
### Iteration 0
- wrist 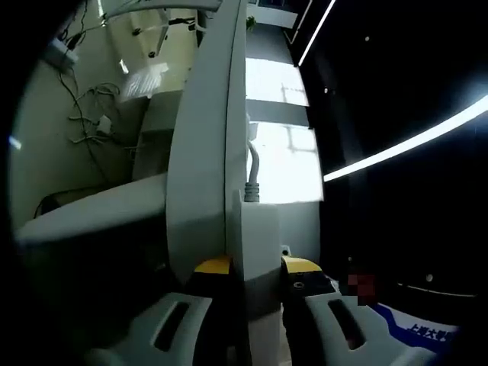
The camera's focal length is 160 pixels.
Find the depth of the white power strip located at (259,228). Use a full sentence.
The distance from the camera to the white power strip located at (259,228) comes out to 0.09 m.
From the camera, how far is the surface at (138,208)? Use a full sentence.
Seen from the camera, the surface at (138,208) lies at a depth of 0.15 m.
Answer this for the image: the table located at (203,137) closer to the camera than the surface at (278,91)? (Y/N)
Y
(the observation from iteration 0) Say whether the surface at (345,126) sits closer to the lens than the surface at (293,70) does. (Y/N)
Y

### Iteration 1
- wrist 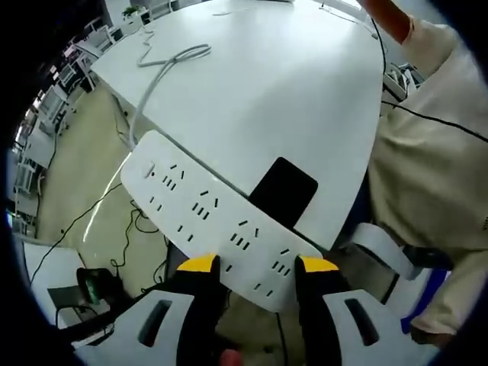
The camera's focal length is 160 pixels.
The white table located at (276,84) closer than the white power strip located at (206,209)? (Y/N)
N
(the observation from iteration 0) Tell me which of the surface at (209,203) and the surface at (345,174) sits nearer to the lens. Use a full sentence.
From the camera's viewpoint, the closer of the surface at (209,203) and the surface at (345,174) is the surface at (209,203).
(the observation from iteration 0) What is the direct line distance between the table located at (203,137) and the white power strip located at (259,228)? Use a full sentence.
The white power strip located at (259,228) lies at a distance from the table located at (203,137) of about 0.14 m.
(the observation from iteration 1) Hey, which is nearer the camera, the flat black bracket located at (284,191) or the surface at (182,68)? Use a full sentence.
Comparing the flat black bracket located at (284,191) and the surface at (182,68), the smaller distance from the camera belongs to the flat black bracket located at (284,191).
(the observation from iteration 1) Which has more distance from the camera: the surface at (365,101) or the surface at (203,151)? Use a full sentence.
Comparing the surface at (365,101) and the surface at (203,151), the more distant object is the surface at (365,101).
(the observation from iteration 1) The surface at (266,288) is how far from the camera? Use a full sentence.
The camera is separated from the surface at (266,288) by 0.11 m.
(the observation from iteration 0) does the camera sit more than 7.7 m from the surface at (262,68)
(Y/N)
N
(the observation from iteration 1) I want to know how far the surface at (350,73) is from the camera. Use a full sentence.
The surface at (350,73) has a depth from the camera of 0.22 m.
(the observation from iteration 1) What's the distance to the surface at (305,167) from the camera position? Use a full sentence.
The surface at (305,167) has a depth from the camera of 0.16 m.
